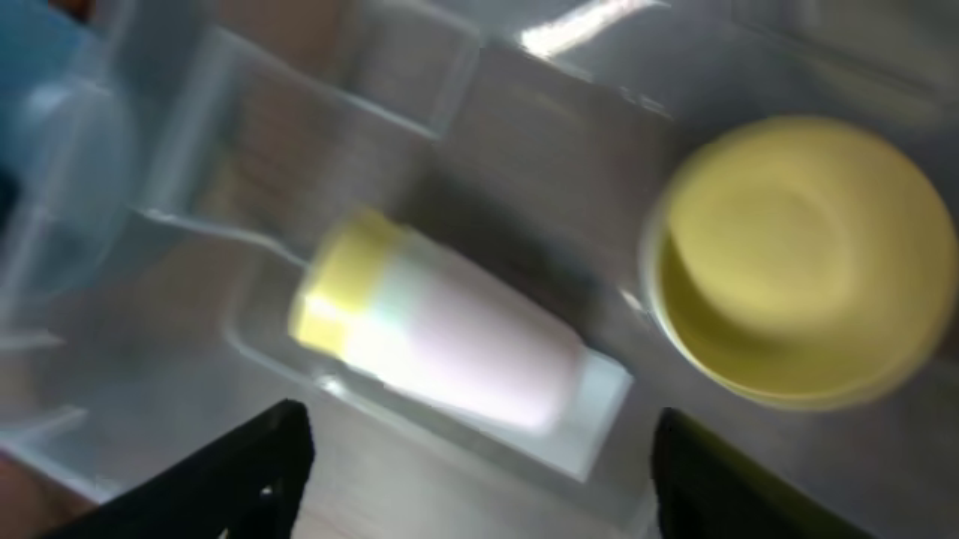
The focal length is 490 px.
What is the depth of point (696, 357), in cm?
21.7
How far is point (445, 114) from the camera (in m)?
0.294
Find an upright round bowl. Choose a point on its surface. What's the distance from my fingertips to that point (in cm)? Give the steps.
Where the fingertips would meet: at (474, 446), depth ≈ 9.5 cm
Upright round bowl: at (803, 262), depth ≈ 25.0 cm
Ahead = object depth − fingertip depth = 25.0 − 9.5 = 15.5 cm
Right of the fingertips ≈ 17.1 cm
Down from the fingertips ≈ -3.7 cm
Straight-line distance = √(ahead² + right² + down²) = √(15.5² + 17.1² + (-3.7)²) = 23.4 cm
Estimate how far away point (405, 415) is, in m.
0.301
